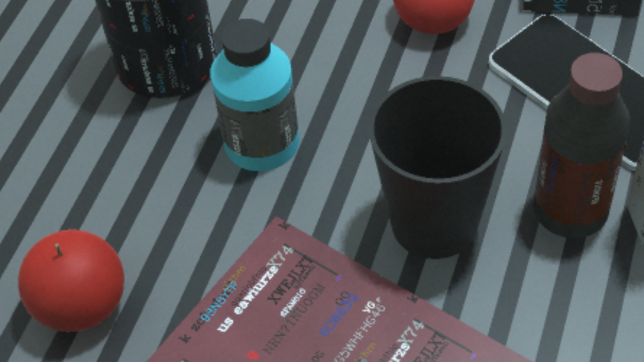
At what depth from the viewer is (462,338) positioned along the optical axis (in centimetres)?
73.7

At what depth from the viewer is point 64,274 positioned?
2.384 feet

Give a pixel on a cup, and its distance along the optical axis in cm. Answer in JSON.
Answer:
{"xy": [436, 146], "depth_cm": 78.7}

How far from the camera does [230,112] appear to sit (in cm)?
79.2

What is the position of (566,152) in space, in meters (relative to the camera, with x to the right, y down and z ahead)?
(0.149, -0.017, 0.722)

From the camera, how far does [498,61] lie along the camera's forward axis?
0.88m

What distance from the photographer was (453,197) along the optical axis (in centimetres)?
71.4

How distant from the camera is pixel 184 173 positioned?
83.9cm

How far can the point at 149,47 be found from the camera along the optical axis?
2.727ft

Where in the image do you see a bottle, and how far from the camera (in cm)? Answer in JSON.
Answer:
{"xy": [582, 149], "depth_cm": 71.3}

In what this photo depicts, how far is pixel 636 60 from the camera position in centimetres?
87.9
